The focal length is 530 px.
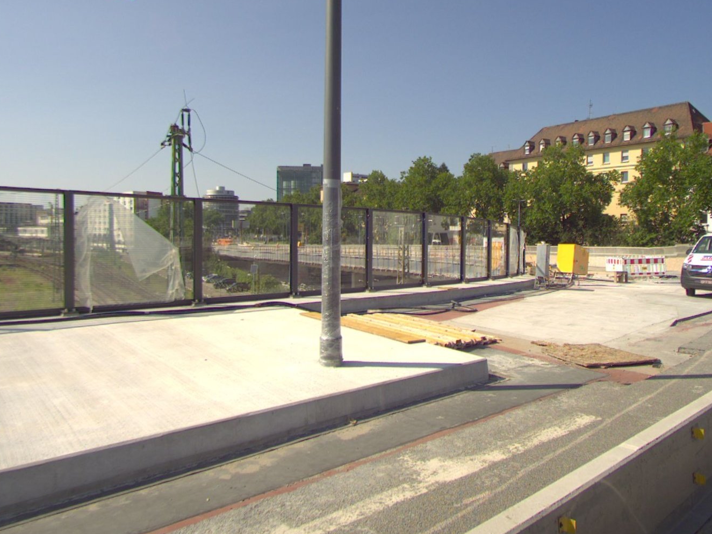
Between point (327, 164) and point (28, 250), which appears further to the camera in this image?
point (28, 250)

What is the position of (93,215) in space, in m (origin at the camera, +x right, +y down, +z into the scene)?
(-4.06, -0.77, 8.37)

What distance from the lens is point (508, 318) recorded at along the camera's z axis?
10.4 meters

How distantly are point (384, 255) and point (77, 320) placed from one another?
145 ft

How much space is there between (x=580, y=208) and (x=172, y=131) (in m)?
67.8

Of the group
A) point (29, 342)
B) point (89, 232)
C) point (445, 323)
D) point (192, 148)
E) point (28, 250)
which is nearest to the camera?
point (29, 342)

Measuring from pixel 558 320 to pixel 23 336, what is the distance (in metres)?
8.72

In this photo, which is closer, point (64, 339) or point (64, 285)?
point (64, 339)

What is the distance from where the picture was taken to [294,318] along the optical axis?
834 centimetres

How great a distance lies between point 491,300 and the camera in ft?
42.8

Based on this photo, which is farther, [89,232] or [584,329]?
[584,329]

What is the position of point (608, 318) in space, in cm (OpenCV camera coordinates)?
(514, 100, 1074)

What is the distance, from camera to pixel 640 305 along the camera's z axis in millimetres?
12896

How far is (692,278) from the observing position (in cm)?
1587

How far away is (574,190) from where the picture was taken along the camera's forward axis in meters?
71.7

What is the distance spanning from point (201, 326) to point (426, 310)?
5.17 metres

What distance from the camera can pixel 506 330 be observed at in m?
9.15

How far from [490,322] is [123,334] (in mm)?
6198

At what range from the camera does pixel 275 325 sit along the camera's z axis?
771 centimetres

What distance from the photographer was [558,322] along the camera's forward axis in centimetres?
1010

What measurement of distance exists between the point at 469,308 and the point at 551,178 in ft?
232

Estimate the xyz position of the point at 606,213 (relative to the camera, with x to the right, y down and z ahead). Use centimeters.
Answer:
(3459, -707, 7213)

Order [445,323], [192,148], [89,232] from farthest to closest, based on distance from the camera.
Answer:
[192,148], [445,323], [89,232]
